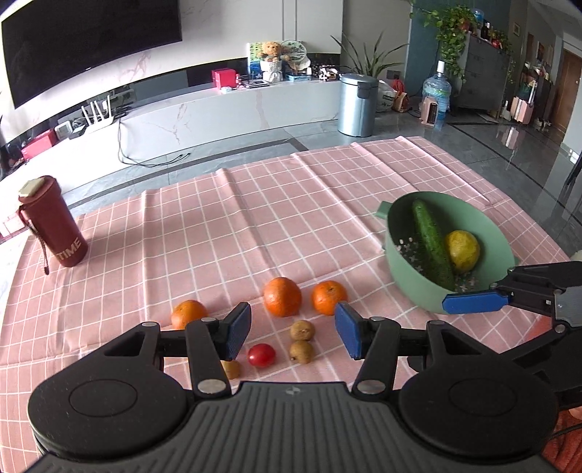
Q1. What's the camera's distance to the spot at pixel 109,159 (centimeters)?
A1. around 133.3 centimeters

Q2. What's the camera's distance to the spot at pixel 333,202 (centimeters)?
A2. around 48.3 centimeters

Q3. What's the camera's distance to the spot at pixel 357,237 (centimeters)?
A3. around 41.8 centimeters

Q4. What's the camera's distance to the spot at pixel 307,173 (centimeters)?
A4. around 55.3 centimeters

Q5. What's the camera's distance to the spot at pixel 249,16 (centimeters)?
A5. around 131.5 centimeters

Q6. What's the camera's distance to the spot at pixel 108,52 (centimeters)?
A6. around 101.2 centimeters

